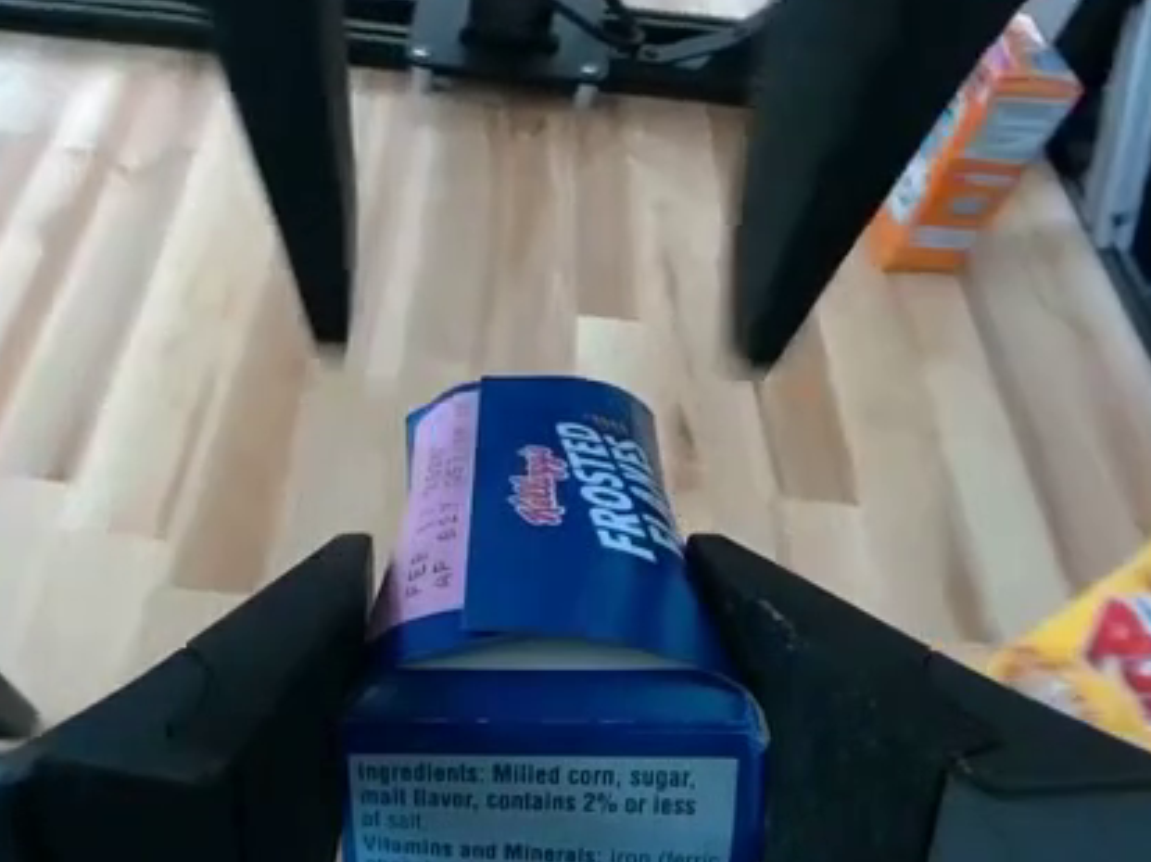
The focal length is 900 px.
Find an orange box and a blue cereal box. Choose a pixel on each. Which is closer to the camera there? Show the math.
Orange box: pixel (1013, 104), depth ≈ 42.6 cm
Blue cereal box: pixel (554, 729), depth ≈ 8.2 cm
Depths: 8.2 < 42.6
Closer: blue cereal box
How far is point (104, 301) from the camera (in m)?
0.459
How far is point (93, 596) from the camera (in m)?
0.365
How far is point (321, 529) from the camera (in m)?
0.391
